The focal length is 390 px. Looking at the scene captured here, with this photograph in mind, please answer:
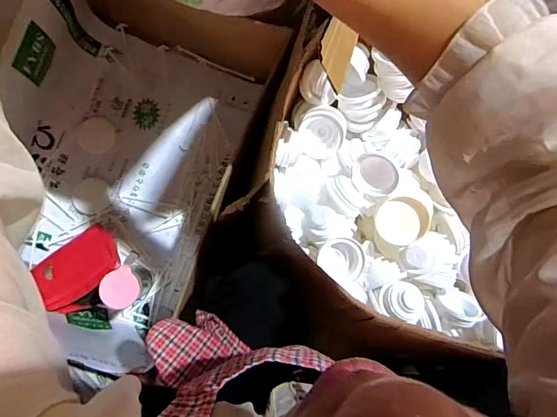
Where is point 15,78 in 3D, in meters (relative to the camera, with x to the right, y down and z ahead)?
(-0.514, -0.255, 0.732)

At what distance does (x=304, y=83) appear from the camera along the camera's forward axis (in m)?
0.620

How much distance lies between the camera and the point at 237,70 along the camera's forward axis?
3.043 feet

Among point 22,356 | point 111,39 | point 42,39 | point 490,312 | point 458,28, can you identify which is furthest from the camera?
point 111,39

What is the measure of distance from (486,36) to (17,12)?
722mm

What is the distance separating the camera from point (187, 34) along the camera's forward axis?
89.5 centimetres

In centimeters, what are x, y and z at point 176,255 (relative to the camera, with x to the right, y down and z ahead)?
(-23.2, 10.6, 86.6)

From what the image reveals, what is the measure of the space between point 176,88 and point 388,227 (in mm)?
592

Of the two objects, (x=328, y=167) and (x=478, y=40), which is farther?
(x=328, y=167)

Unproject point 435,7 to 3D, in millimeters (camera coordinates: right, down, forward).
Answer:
(93, -121, 237)

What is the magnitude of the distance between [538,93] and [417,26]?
79 mm

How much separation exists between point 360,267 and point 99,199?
582 mm

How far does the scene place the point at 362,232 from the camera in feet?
2.355

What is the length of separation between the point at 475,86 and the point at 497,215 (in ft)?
0.275

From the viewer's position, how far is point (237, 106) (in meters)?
0.922

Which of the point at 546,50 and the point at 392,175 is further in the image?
the point at 392,175

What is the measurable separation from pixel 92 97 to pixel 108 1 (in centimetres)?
20.8

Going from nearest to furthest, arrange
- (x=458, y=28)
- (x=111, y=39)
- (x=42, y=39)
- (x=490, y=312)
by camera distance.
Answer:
(x=458, y=28) → (x=490, y=312) → (x=42, y=39) → (x=111, y=39)

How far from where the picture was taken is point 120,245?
2.719 ft

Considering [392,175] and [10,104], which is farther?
[10,104]

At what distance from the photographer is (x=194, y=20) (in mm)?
883

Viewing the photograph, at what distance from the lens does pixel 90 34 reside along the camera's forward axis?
2.753ft

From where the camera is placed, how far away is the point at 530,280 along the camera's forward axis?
23.2 cm
